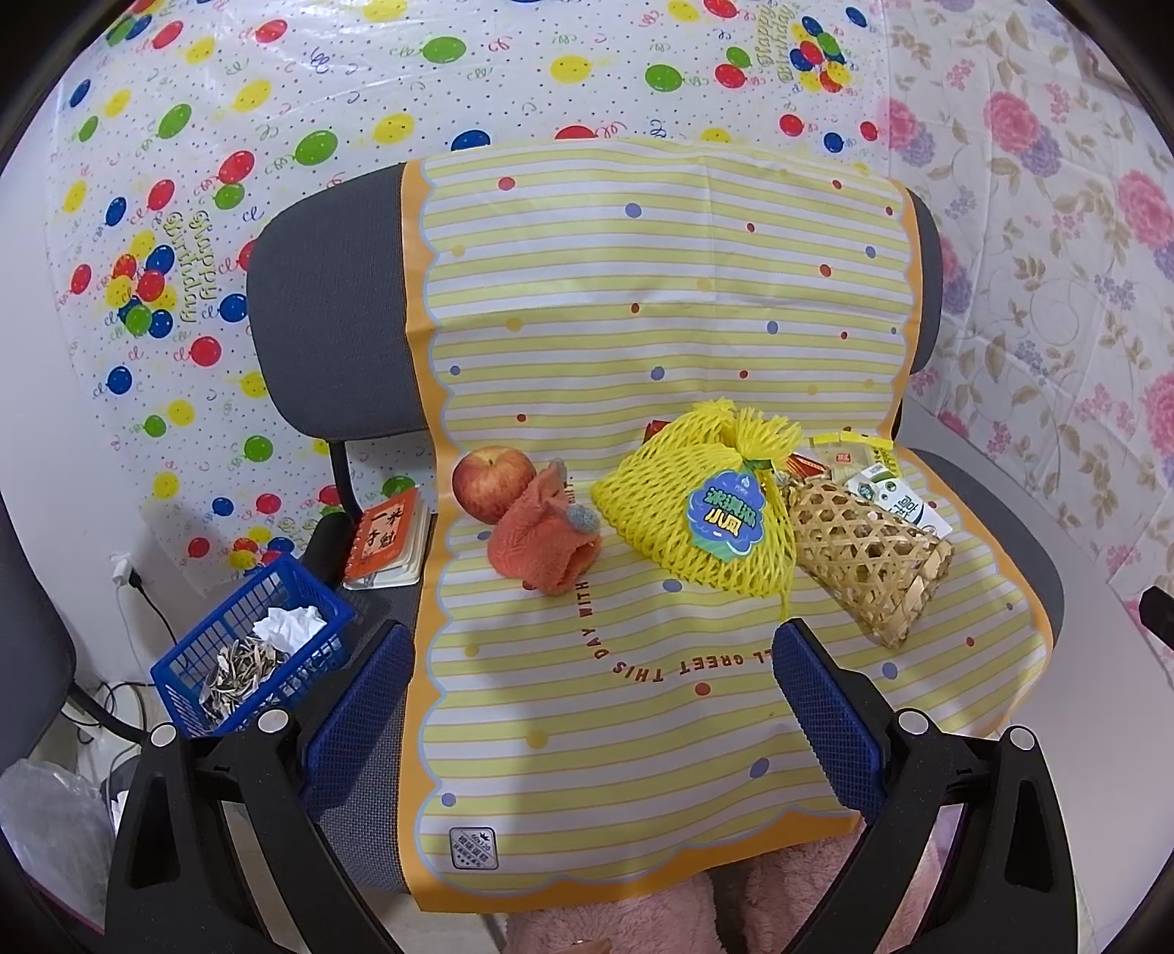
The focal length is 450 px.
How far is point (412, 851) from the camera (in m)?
0.201
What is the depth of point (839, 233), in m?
0.385
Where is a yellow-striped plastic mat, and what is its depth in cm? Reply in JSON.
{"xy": [624, 294], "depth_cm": 38.1}
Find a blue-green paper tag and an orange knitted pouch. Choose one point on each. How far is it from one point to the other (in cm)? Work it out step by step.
Blue-green paper tag: pixel (701, 507), depth ≈ 31.9 cm
Orange knitted pouch: pixel (547, 540), depth ≈ 35.8 cm
Gap across the image ≈ 11.7 cm
Depth gap = 35.8 - 31.9 = 3.9 cm
Total distance = sqrt(gap across the image^2 + depth gap^2) = sqrt(11.7^2 + 3.9^2) = 12.3 cm
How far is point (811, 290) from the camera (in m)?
0.405
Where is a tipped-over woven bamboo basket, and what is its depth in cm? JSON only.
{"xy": [866, 558], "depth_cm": 27.6}
